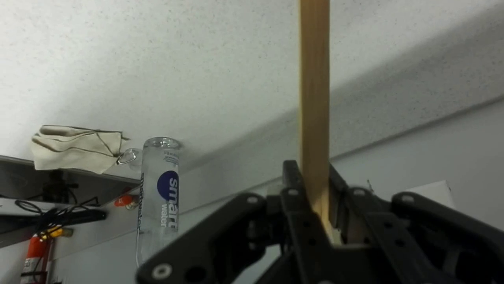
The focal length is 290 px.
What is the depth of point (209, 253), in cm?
9.1
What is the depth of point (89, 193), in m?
0.865
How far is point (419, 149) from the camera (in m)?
0.416
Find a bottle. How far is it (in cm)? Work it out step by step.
Position in the image: (160, 182)
Endpoints: (139, 201), (178, 202)
Apparent span = sqrt((178 - 139)^2 + (202 - 201)^2) = 39 px
Physical span ≈ 7.0 cm
Depth = focal length * physical span / apparent span = 290 * 7.0 / 39 = 52.1 cm
